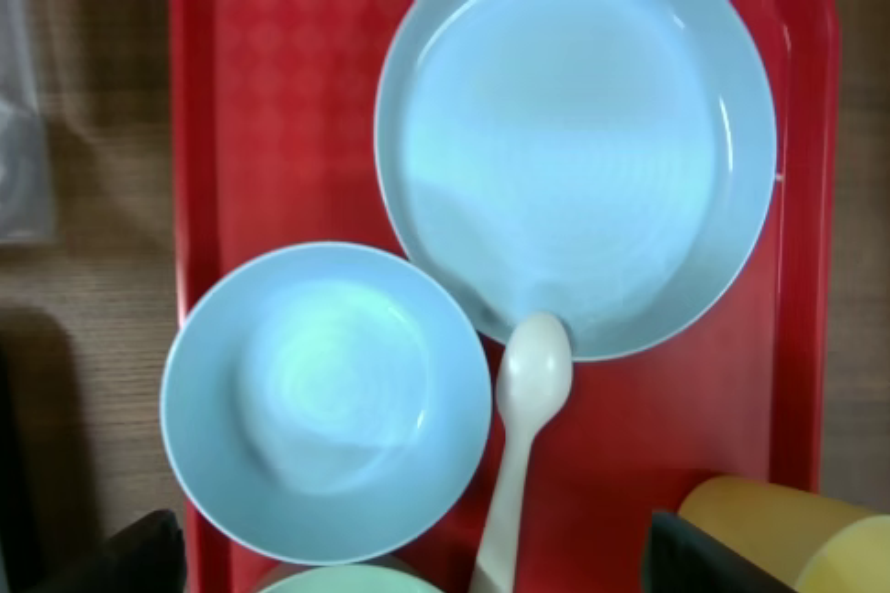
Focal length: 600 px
Question: The pale blue bowl at pixel x=326, y=387 less wide than 3.3 inches? (Y/N)
Answer: N

Question: Which lies at the greater depth: the red tray or the spoon at pixel x=533, y=387?
Answer: The red tray is further away.

Question: what's the real distance the red tray at pixel x=683, y=412 to the pale blue bowl at pixel x=326, y=387
(in inches)
Answer: Around 6.9 inches, point to point.

